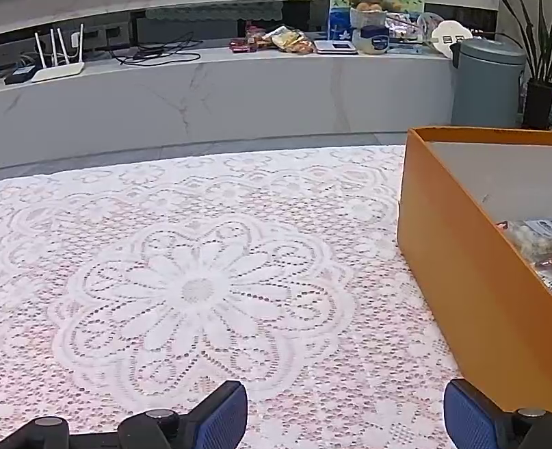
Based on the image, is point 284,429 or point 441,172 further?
point 441,172

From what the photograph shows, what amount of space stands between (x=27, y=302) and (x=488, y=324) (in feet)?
1.224

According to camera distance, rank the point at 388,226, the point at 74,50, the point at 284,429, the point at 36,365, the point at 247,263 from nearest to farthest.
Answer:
the point at 284,429, the point at 36,365, the point at 247,263, the point at 388,226, the point at 74,50

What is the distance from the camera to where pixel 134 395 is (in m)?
0.325

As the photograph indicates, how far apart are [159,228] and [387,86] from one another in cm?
148.8

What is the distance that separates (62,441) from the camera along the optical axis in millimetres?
84

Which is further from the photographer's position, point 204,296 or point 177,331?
point 204,296

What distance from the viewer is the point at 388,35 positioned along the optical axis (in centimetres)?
179.1

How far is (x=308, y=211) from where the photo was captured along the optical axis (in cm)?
54.2

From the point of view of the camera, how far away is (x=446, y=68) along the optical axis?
1.780 metres

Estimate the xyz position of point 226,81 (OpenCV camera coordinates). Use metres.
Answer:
(-0.182, -0.507, 1.757)

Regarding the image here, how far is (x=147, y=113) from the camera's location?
1.777 metres

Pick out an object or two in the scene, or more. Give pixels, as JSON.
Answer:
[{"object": "lace tablecloth", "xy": [104, 291]}]

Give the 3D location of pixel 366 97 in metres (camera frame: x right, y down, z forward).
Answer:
(0.327, -0.473, 1.830)

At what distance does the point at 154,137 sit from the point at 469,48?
1.169 m

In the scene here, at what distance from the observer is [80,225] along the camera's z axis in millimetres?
532

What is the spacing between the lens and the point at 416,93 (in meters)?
1.829

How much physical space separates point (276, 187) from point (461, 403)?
1.603 ft
